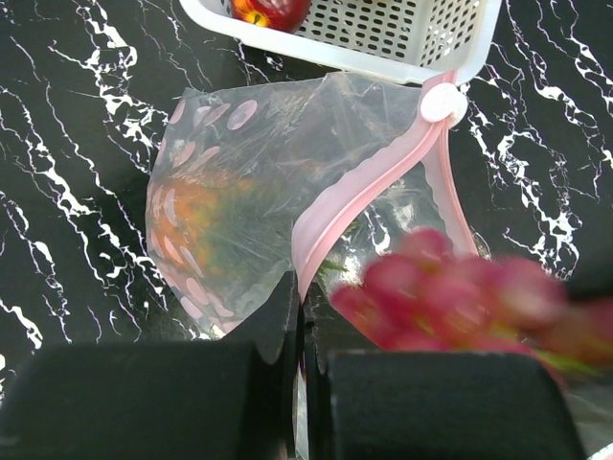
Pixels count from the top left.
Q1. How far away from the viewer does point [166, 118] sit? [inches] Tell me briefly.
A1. In camera coordinates, point [166, 118] has a depth of 15.7 inches.

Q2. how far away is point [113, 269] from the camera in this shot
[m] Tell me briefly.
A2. Point [113, 269] sits 0.399 metres from the camera.

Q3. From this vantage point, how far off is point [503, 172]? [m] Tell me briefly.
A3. Point [503, 172] has a depth from the camera of 0.423 metres.

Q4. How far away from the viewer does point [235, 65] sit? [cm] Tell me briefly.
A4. In camera coordinates, point [235, 65] has a depth of 40.2 centimetres.

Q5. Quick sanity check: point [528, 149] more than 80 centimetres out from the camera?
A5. no

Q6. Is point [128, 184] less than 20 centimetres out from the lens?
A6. no

